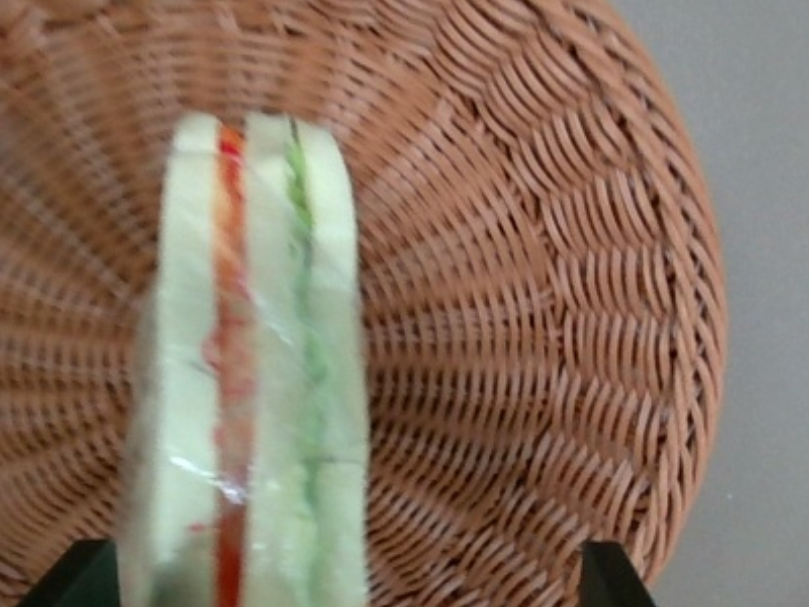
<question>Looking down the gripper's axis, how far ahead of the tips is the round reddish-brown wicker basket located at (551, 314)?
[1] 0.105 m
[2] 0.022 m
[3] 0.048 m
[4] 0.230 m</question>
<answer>[1]</answer>
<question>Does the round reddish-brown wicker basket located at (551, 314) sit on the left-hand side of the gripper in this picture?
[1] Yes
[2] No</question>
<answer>[2]</answer>
